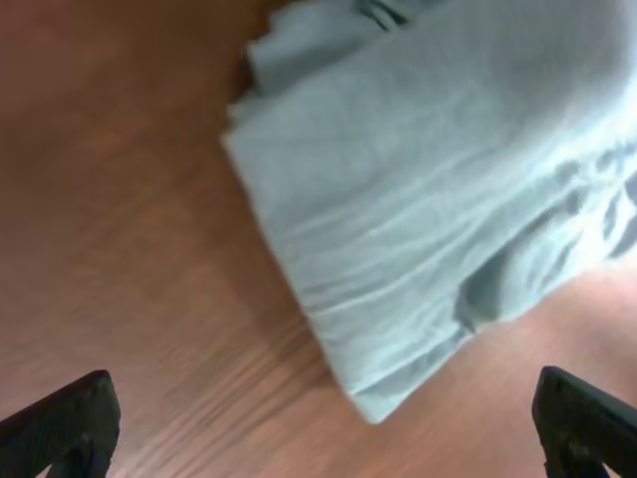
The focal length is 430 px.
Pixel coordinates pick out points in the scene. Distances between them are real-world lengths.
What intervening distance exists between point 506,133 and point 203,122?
0.364ft

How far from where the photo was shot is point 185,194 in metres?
0.171

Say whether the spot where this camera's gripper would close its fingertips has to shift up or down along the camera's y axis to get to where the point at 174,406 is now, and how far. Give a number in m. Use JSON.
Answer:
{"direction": "down", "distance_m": 0.039}

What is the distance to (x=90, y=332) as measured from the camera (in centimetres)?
17.0

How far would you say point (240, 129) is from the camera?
138mm

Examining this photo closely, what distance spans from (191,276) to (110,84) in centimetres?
7.8

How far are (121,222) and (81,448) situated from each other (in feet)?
0.325

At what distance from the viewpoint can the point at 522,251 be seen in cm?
17.6

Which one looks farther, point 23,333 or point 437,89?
point 23,333

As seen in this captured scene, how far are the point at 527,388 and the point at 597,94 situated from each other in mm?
176

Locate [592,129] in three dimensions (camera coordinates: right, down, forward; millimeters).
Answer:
(104, -41, 159)

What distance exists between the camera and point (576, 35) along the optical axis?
0.459ft

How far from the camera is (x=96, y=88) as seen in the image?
0.506ft

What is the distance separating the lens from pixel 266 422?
0.664ft

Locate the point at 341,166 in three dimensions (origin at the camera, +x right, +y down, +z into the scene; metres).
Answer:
(0.008, -0.023, 0.139)

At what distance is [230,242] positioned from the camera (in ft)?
0.591

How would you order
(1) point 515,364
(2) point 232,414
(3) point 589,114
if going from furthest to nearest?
(1) point 515,364 → (2) point 232,414 → (3) point 589,114

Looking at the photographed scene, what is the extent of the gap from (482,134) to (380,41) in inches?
1.77

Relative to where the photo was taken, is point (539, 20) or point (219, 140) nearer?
point (539, 20)

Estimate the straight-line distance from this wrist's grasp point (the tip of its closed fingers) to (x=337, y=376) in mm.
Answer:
82

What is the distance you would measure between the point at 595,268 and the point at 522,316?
0.058 meters

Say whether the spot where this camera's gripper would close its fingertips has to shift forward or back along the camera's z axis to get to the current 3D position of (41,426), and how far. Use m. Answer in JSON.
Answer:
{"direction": "back", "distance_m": 0.023}

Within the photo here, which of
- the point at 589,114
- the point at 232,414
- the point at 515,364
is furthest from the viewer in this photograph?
the point at 515,364

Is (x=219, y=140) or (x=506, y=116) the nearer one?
(x=506, y=116)

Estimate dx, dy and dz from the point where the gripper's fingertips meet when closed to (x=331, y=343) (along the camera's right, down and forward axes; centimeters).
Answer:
(0.3, 0.6, 7.0)

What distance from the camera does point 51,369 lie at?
0.552 ft

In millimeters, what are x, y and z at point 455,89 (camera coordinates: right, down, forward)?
(44, -47, 136)
